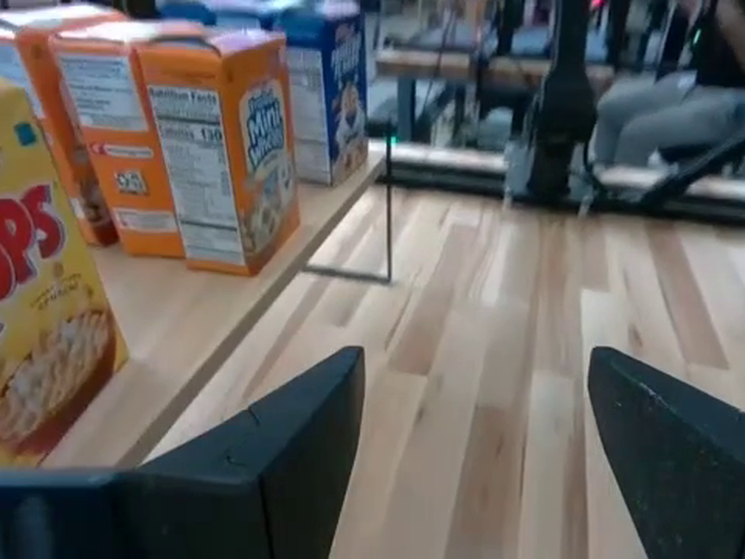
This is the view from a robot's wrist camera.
The box at (33, 351) is located 17 centimeters from the end effector's fingertips.
